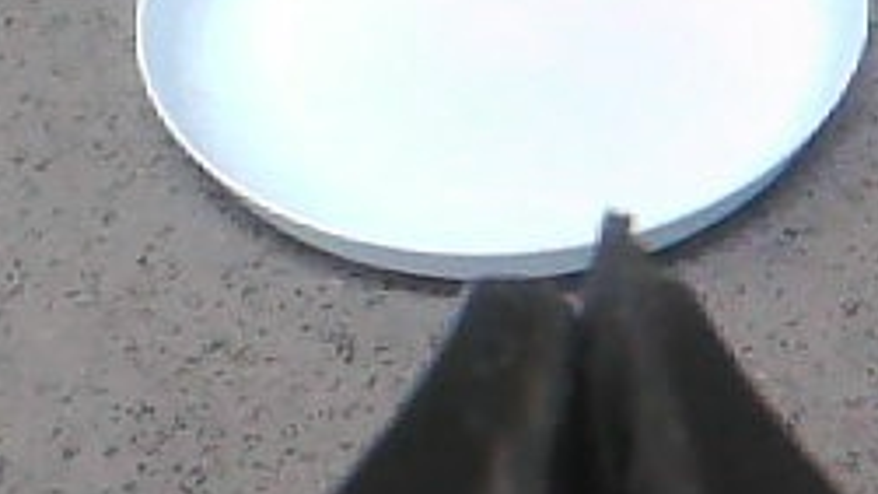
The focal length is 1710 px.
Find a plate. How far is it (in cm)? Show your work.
Position in the image: (487, 15)
Edge pixels: (138, 29), (865, 29)
Span in the image = 865 - 138 = 727 px
True span: about 18.0 cm
Depth = focal length * true span / span in the image = 1710 * 18.0 / 727 = 42.3 cm
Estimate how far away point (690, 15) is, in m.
0.452
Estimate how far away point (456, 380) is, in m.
0.102
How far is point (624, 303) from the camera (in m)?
0.113
